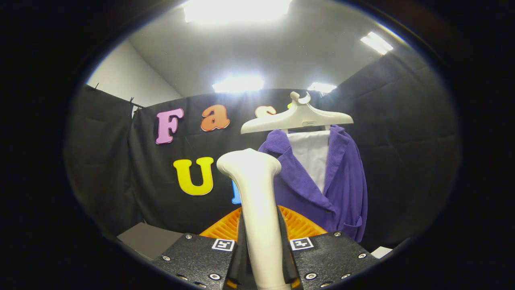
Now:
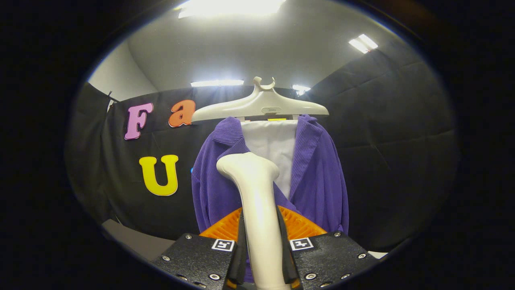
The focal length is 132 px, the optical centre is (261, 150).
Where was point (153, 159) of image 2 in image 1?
[188, 162]
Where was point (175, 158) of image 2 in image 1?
[210, 160]
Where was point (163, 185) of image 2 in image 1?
[198, 185]
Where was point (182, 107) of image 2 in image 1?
[213, 112]
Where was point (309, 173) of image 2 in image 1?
[339, 174]
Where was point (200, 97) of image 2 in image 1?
[229, 102]
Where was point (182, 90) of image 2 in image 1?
[210, 95]
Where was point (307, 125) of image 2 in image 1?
[337, 135]
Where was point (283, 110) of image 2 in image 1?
[317, 122]
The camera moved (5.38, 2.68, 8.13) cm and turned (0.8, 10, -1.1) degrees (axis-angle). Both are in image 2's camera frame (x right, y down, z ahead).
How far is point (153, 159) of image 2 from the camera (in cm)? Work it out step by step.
Same point in image 1: (188, 162)
Lens distortion: too large to triangulate
Depth by eye ~ 70.9 cm
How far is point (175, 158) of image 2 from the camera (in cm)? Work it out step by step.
Same point in image 1: (210, 160)
Lens distortion: too large to triangulate
Depth by eye ~ 77.0 cm
